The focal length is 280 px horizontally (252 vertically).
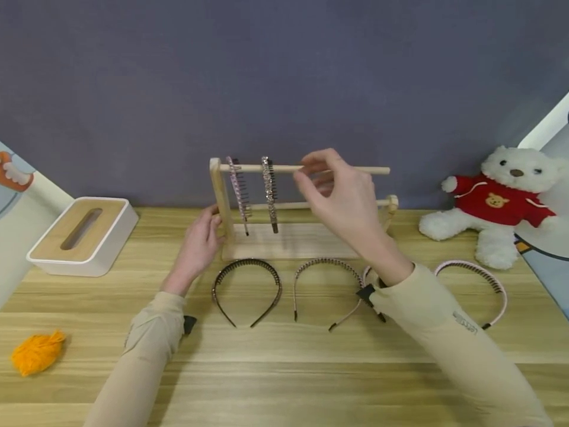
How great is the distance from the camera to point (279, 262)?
551 mm

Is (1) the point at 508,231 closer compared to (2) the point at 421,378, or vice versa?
(2) the point at 421,378

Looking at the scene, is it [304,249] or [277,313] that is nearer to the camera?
[277,313]

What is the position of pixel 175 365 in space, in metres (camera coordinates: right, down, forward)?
(-0.168, 0.262, 0.429)

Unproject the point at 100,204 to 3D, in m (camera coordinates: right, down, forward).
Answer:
(-0.392, -0.022, 0.592)

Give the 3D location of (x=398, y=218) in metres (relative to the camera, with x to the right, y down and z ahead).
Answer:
(0.269, 0.012, 0.652)

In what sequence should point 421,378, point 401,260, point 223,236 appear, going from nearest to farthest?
point 401,260 < point 421,378 < point 223,236

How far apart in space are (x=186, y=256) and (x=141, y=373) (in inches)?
6.80

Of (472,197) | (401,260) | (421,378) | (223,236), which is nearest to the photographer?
(401,260)

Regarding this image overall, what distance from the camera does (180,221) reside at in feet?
2.150

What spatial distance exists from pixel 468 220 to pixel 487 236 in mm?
51

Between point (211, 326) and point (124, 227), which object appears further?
point (124, 227)

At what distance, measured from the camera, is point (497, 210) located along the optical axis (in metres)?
0.568

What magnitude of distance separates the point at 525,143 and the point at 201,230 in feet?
2.229

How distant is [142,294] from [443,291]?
489 mm

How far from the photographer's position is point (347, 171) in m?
0.304

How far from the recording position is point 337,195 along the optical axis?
1.017 feet

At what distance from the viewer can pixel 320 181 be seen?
0.378m

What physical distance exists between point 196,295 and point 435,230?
50.6cm

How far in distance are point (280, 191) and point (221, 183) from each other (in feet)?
0.379

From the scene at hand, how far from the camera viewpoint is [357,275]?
0.520m

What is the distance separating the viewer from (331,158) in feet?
1.052

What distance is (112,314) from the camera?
18.93 inches
